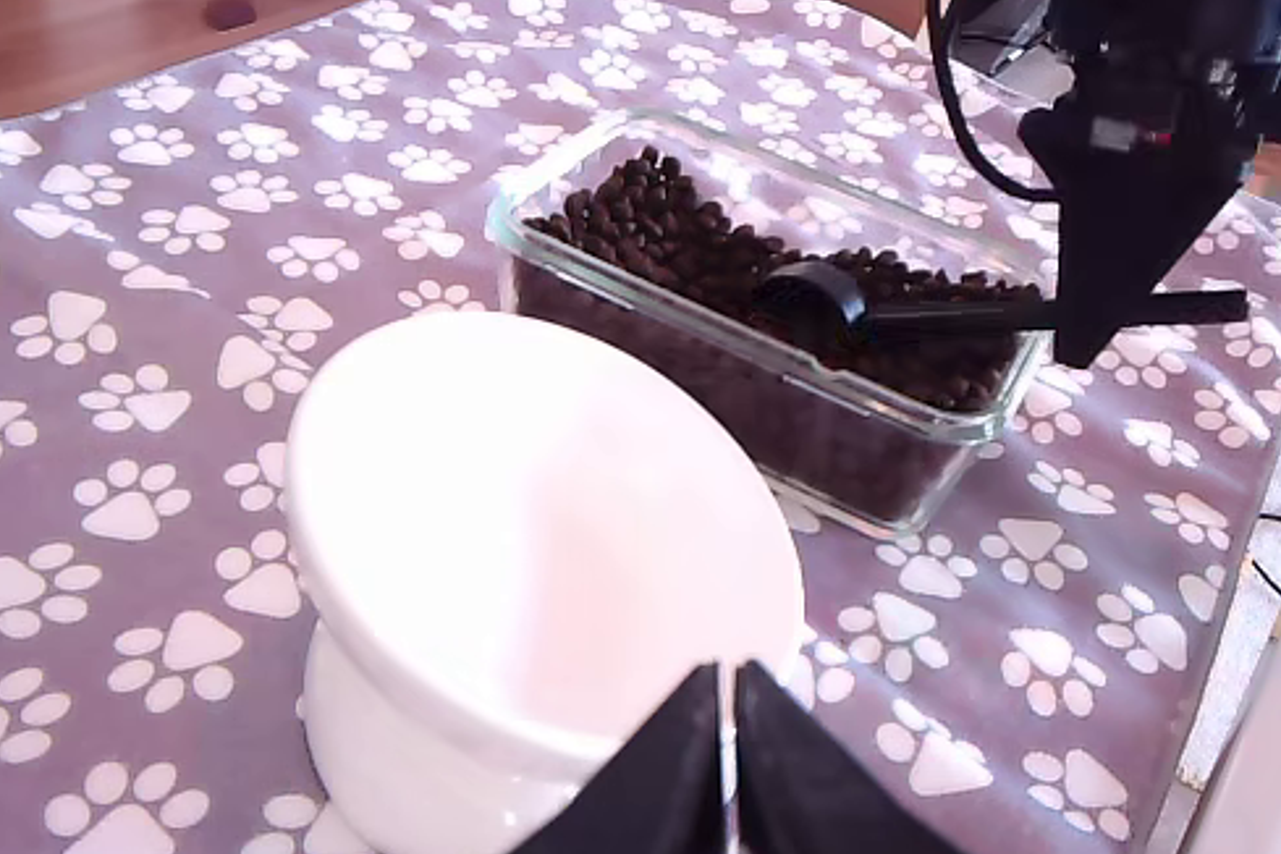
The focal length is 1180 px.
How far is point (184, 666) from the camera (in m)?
0.313
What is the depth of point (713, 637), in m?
0.288
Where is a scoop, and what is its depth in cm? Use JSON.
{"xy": [810, 297], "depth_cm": 41.4}
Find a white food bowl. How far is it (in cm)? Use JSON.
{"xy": [530, 530], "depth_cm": 31.3}
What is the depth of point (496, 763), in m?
0.244
